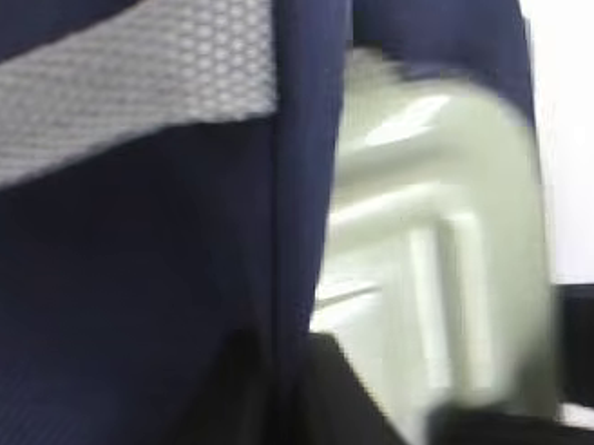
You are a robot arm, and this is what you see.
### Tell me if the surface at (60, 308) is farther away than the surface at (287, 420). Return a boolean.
True

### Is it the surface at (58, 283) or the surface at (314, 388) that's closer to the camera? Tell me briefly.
It's the surface at (314, 388).

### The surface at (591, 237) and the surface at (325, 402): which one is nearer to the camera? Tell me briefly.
Looks like the surface at (325, 402).

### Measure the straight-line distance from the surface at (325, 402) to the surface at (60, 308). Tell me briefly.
approx 4.8 centimetres

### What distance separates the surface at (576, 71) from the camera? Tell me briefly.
I'd say 49.3 centimetres.

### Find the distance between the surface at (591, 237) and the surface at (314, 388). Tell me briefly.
It's about 43.2 centimetres.

